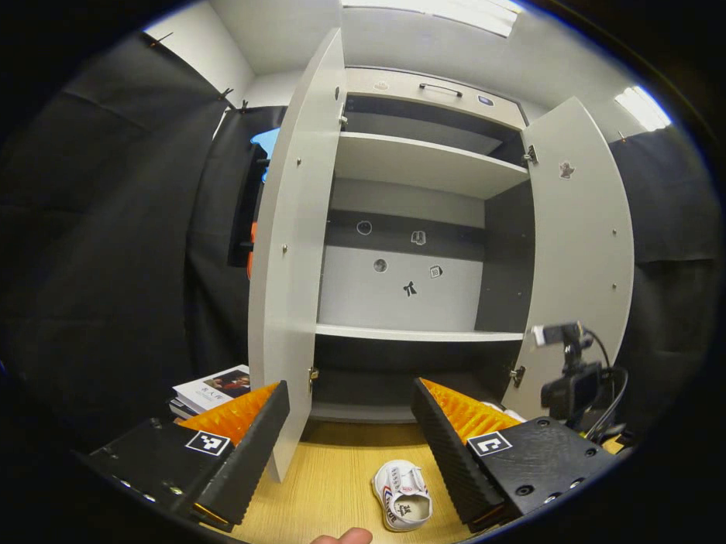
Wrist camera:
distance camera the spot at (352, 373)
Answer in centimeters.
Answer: Approximately 62.7 cm.
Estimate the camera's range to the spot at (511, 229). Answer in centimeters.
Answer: Approximately 56.0 cm.
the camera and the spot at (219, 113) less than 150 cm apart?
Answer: Yep.
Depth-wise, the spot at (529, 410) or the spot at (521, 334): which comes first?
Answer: The spot at (529, 410).
